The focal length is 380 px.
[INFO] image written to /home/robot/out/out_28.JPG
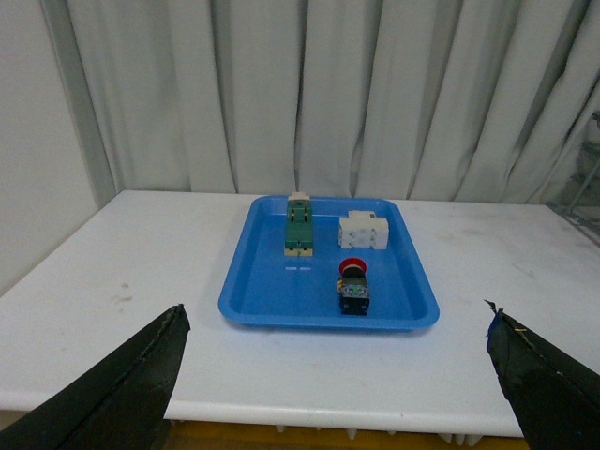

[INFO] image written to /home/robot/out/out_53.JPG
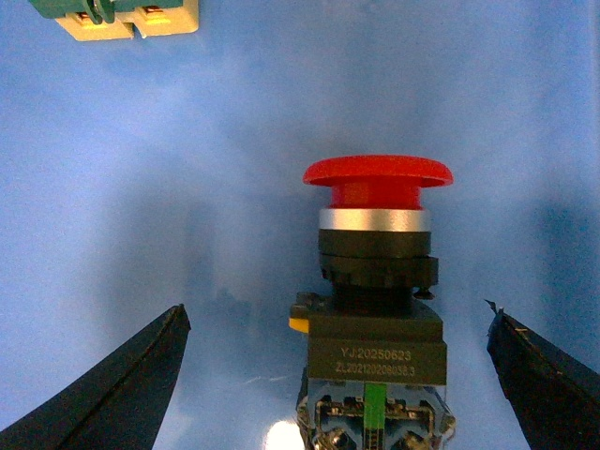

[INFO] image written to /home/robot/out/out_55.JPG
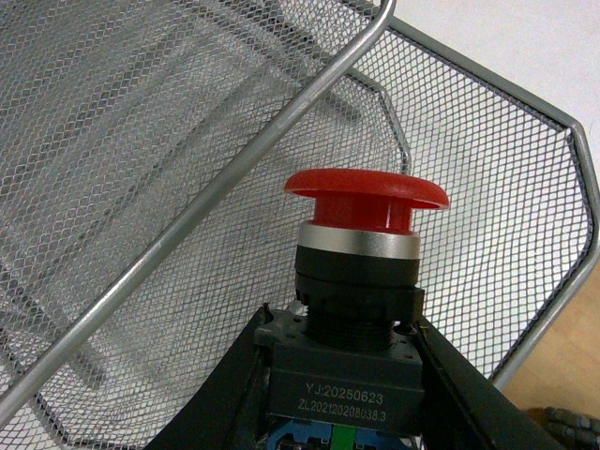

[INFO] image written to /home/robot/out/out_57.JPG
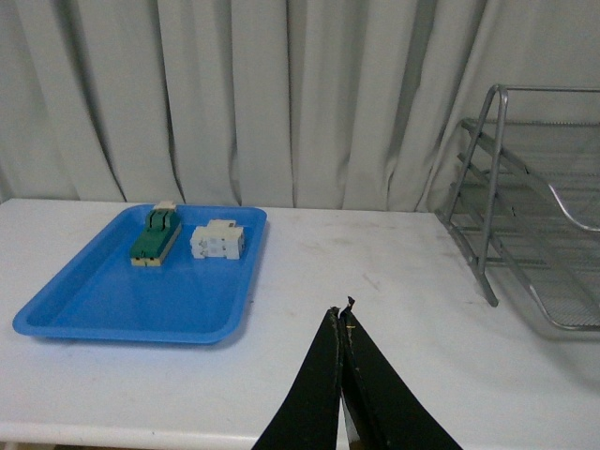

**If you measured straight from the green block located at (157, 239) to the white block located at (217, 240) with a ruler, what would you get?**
Approximately 3.9 inches

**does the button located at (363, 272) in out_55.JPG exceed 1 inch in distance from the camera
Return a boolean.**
True

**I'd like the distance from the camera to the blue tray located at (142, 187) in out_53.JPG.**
Approximately 5.1 inches

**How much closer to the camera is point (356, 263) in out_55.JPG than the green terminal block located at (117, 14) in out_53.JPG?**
1.5 inches

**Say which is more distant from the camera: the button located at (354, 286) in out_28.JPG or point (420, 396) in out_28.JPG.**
The button located at (354, 286) in out_28.JPG

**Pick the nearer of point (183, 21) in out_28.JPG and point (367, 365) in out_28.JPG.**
Point (367, 365) in out_28.JPG

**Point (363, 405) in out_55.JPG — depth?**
Approximately 2.9 inches

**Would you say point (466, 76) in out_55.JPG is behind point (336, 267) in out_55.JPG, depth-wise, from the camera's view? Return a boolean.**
True

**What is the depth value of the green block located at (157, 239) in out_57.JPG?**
Approximately 23.3 inches

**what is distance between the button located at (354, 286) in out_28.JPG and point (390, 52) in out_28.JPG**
Approximately 14.7 inches

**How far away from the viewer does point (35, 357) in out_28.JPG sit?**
Approximately 16.1 inches

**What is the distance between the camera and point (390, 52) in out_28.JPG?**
Approximately 22.8 inches

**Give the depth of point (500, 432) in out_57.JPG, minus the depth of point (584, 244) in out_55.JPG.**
8.5 inches

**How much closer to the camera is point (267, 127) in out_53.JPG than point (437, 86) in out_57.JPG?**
18.6 inches

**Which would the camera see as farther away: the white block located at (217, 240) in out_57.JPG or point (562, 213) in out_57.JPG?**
The white block located at (217, 240) in out_57.JPG

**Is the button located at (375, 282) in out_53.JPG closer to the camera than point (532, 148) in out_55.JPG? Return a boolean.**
True

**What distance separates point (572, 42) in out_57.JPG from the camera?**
Approximately 21.9 inches

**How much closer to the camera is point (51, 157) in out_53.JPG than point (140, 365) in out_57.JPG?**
11.0 inches

